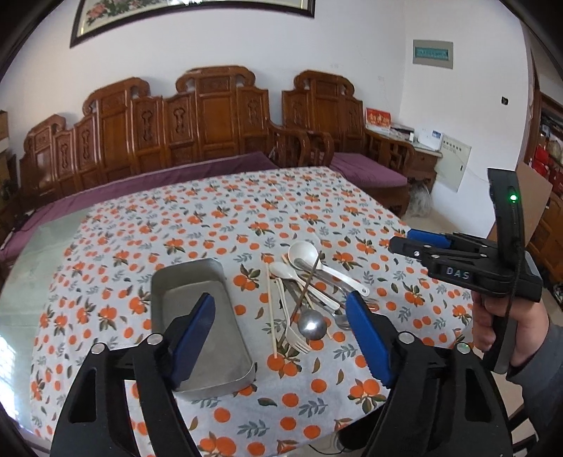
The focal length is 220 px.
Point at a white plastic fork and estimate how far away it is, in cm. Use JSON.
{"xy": [296, 341], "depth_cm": 29.4}
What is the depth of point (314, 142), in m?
1.048
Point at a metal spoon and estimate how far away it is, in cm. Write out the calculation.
Position in the image: (311, 324)
Opposite edges: (298, 319), (327, 331)
Apparent span = sqrt((327 - 298)^2 + (331 - 319)^2) = 31 px
True span ≈ 4.8 cm
Distance from the camera = focal length * true span / apparent span = 220 * 4.8 / 31 = 34.1 cm
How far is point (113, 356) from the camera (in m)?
0.062
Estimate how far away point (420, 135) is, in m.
1.500
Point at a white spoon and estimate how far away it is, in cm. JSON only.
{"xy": [302, 249], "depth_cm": 42.6}
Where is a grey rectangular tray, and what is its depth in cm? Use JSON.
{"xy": [223, 368], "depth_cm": 25.2}
